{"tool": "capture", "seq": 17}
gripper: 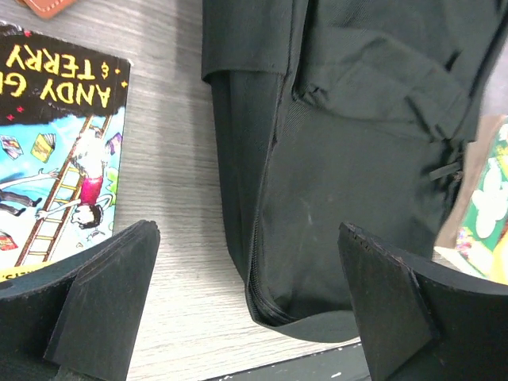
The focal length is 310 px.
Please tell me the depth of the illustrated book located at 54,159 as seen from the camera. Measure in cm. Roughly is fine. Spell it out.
seventeen centimetres

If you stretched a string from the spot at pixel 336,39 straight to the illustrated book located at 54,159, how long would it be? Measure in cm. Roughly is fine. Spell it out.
eighteen centimetres

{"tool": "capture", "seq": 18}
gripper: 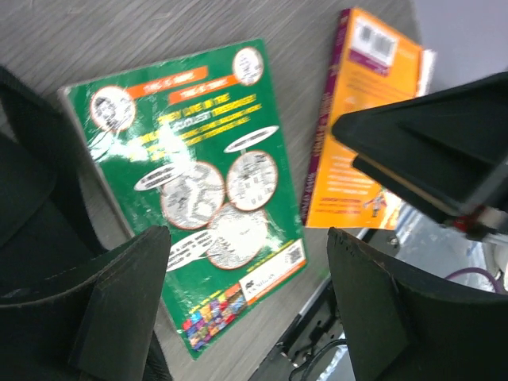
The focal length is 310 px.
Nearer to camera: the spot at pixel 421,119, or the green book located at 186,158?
the spot at pixel 421,119

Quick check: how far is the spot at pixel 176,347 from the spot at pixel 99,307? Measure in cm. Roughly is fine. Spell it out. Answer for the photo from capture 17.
seventeen centimetres

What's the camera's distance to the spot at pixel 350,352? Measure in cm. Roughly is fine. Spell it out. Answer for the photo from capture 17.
thirty-five centimetres

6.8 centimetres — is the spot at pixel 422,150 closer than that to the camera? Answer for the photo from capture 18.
no

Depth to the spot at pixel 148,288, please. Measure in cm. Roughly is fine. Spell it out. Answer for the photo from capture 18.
eleven centimetres

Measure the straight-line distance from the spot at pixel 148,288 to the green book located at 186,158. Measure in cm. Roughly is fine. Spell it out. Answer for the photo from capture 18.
ten centimetres

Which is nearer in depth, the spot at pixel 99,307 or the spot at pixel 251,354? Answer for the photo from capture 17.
the spot at pixel 99,307

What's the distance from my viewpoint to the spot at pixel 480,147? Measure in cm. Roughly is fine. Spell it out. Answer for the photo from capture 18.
fourteen centimetres

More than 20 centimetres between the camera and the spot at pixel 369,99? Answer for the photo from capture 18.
yes

